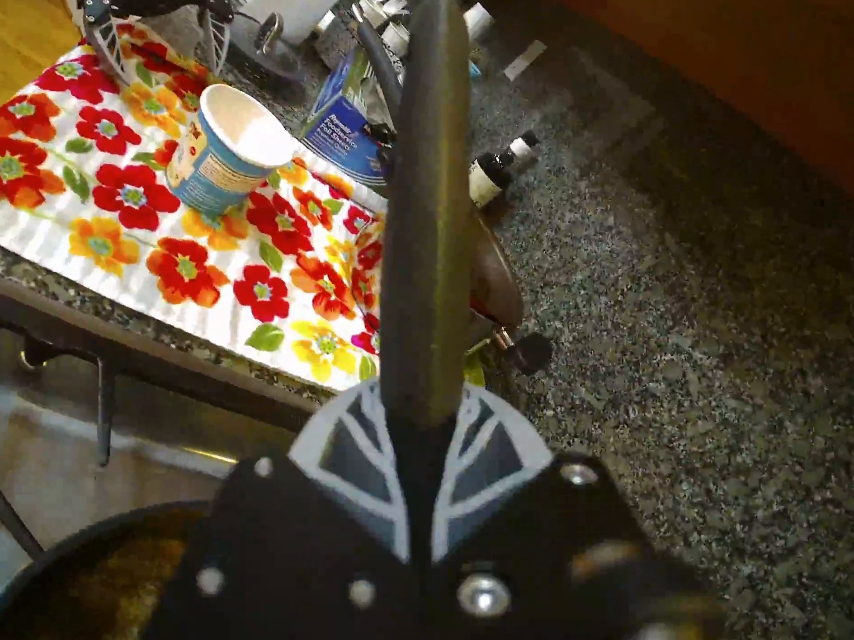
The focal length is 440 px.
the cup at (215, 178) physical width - 7.5 cm.
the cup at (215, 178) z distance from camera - 35.2 cm.
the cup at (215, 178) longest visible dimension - 11.5 cm.
